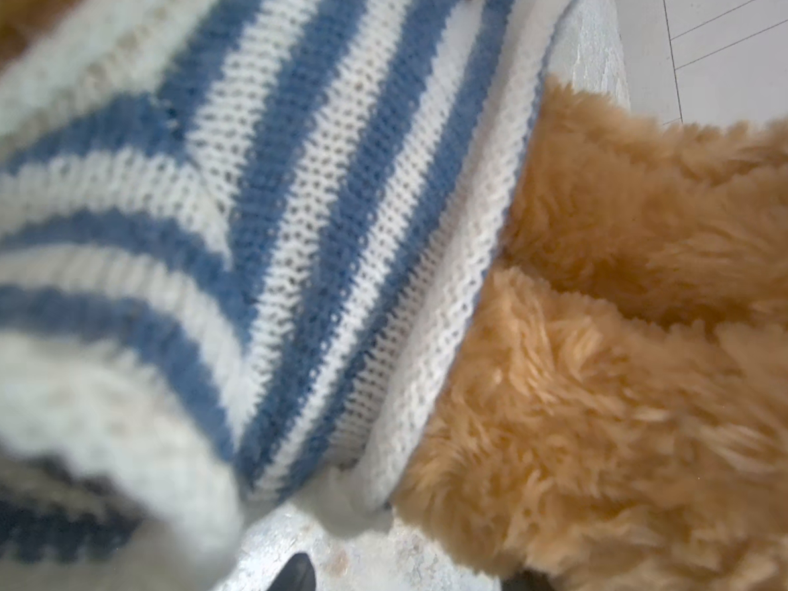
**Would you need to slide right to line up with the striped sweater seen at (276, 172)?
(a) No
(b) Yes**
(a)

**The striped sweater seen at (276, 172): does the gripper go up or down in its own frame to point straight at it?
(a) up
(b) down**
(a)

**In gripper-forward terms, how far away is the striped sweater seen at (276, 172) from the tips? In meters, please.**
0.006 m.

